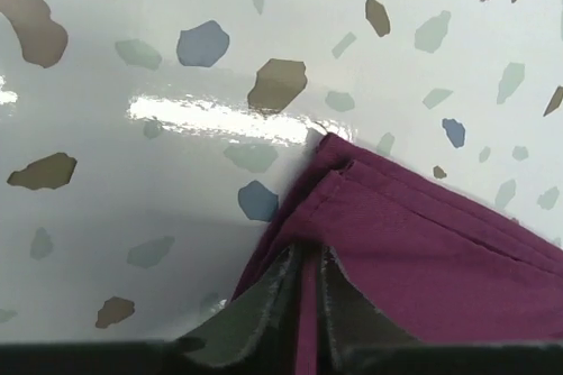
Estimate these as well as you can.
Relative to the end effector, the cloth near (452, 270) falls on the right.
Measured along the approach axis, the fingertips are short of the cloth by 16 millimetres.
